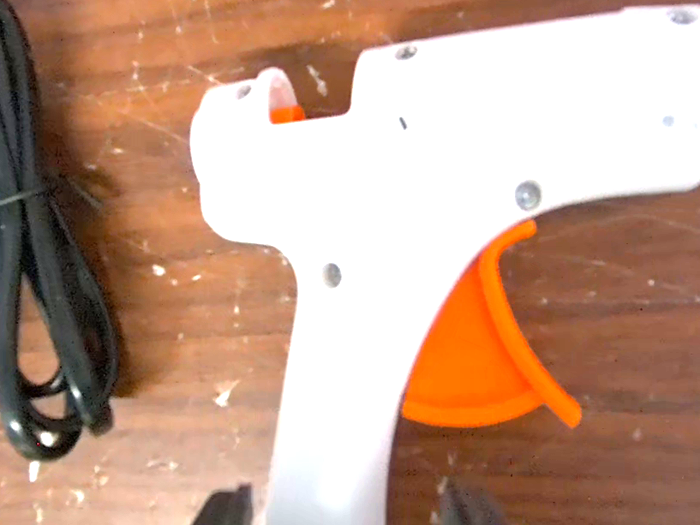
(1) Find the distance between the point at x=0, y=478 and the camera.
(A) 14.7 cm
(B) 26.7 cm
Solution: (A)
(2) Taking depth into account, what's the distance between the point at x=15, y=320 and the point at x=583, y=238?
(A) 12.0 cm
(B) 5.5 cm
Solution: (A)
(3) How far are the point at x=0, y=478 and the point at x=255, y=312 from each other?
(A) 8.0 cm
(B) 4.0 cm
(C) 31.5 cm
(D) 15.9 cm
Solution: (A)
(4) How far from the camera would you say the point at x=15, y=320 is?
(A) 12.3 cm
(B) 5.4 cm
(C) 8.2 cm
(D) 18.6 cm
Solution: (A)
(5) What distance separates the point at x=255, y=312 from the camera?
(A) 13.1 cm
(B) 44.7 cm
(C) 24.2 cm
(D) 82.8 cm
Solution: (A)
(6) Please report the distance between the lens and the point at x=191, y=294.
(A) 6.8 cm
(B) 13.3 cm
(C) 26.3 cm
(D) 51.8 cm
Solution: (B)
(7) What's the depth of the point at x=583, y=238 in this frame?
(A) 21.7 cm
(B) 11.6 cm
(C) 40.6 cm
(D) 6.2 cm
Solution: (B)
